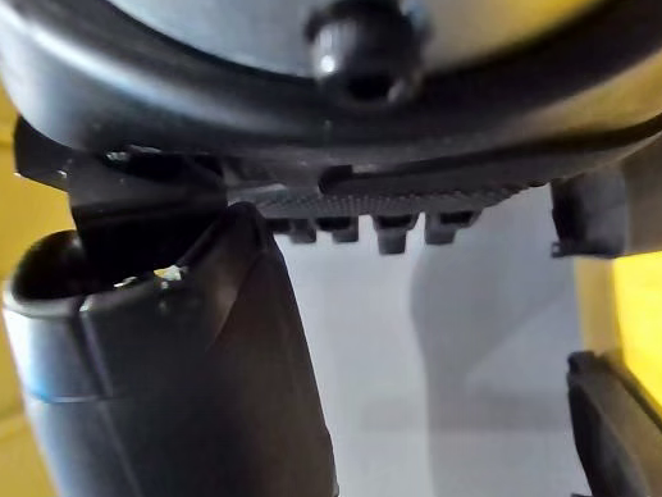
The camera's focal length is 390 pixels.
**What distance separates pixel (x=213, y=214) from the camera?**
Pixel (x=213, y=214) has a depth from the camera of 2.8 inches.

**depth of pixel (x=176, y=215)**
The photo places pixel (x=176, y=215) at a depth of 2.7 inches.

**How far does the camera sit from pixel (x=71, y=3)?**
Relative to the camera, pixel (x=71, y=3) sits at a depth of 2.0 inches.

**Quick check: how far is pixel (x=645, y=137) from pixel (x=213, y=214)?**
Going straight from pixel (x=645, y=137) to pixel (x=213, y=214) covers 3.1 inches.

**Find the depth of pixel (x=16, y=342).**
From the lens, pixel (x=16, y=342) is about 2.3 inches away.

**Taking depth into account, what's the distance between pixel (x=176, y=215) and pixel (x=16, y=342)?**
The estimated distance from pixel (x=16, y=342) to pixel (x=176, y=215) is 1.2 inches.

